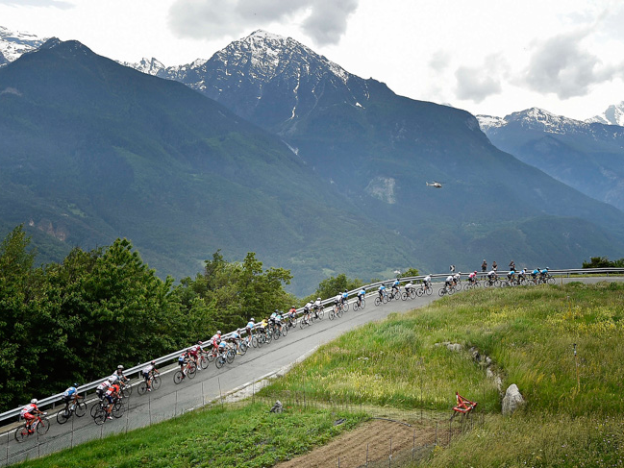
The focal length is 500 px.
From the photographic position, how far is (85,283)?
95.4 feet

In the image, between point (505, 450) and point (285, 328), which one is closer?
point (505, 450)

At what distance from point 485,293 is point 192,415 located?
2683cm

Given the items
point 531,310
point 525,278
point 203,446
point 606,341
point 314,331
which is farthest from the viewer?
point 525,278

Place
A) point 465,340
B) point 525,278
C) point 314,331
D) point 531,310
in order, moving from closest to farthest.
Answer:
point 465,340, point 531,310, point 314,331, point 525,278

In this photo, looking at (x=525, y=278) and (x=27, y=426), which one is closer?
(x=27, y=426)

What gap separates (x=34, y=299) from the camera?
29.1 m

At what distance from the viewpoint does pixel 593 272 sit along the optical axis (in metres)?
55.7

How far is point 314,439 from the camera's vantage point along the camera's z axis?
15131mm

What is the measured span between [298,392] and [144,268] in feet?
66.6

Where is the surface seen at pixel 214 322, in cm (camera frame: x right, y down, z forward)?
(-852, 779, 4370)

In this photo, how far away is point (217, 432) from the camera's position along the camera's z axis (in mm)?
16964

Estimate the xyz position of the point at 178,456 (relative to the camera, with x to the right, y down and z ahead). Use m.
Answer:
(-4.12, 6.90, 15.38)

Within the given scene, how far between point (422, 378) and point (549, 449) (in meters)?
8.85

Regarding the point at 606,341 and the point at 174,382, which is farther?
the point at 174,382

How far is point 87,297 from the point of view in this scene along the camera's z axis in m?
29.2

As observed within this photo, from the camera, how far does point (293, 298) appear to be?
237 ft

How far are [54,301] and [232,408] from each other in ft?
44.5

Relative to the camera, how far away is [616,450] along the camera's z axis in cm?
1130

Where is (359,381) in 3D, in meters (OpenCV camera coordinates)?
(1.98, 6.22, 20.71)

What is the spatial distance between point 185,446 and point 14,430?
9821 millimetres

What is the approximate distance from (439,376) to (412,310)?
51.0 ft

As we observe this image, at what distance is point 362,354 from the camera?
84.3ft
